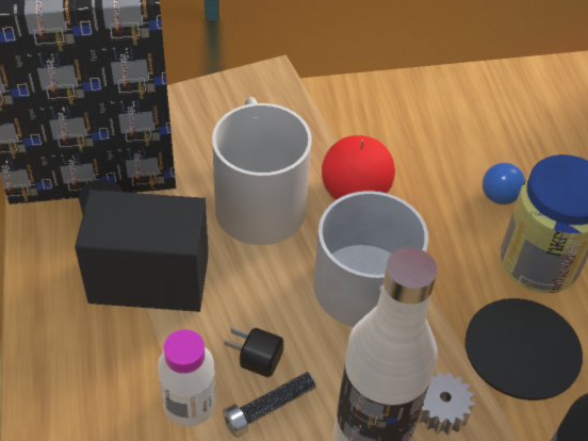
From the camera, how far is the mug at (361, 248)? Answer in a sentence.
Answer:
In camera coordinates, the mug at (361, 248) has a depth of 850 millimeters.
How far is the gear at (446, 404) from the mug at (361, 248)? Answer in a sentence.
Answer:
The Euclidean distance from the gear at (446, 404) to the mug at (361, 248) measures 174 millimeters.
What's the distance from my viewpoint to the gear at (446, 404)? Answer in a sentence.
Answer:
The depth of the gear at (446, 404) is 737 millimeters.
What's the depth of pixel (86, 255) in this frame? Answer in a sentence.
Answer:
The depth of pixel (86, 255) is 748 millimeters.
